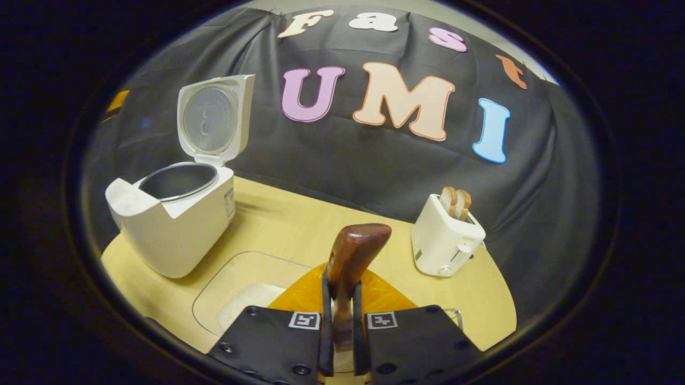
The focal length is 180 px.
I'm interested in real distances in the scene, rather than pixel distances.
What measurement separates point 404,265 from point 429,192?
15.07 inches

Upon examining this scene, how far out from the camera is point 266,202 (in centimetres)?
55.3

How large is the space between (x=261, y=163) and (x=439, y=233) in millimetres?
766

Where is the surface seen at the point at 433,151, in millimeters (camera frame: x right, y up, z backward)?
(353, 198, -577)

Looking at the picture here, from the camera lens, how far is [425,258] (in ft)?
1.17

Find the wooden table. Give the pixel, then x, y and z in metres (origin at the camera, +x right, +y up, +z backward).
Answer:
(289, 225), at (-0.150, -0.094, -0.468)

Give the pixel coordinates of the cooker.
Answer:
(170, 225)

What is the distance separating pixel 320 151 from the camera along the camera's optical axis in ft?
2.21

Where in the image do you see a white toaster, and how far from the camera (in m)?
(447, 238), 0.312 m

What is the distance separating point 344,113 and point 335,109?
44 millimetres

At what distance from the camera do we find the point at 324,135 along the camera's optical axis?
64.2cm

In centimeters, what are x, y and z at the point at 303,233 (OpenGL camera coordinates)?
(-10.4, -11.3, -44.8)

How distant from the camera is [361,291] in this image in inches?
3.75

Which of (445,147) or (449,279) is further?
(445,147)

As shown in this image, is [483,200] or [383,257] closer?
[383,257]

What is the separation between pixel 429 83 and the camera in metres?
0.47

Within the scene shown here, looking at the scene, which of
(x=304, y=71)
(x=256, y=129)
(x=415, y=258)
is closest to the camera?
(x=415, y=258)

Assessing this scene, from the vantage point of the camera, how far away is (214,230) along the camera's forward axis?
0.29 meters

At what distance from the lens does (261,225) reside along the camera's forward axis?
43.5cm

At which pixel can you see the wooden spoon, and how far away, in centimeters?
[353, 248], 8.4 centimeters

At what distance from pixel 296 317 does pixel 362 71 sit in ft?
2.52
